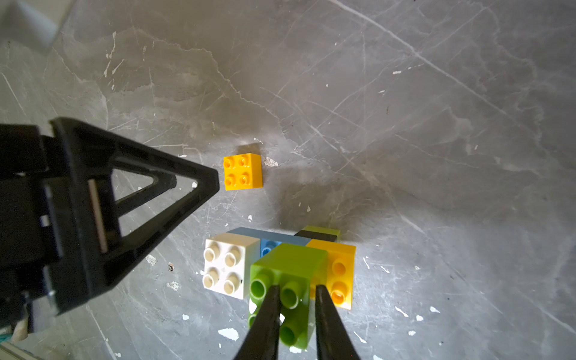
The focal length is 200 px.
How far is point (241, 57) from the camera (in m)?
0.195
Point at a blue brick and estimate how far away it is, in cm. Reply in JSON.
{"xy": [271, 239], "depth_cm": 13.1}
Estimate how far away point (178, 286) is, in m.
0.227
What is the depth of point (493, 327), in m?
0.138
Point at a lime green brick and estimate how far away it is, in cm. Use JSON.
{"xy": [316, 229], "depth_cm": 16.7}
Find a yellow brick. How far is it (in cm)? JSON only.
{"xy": [243, 166], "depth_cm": 17.9}
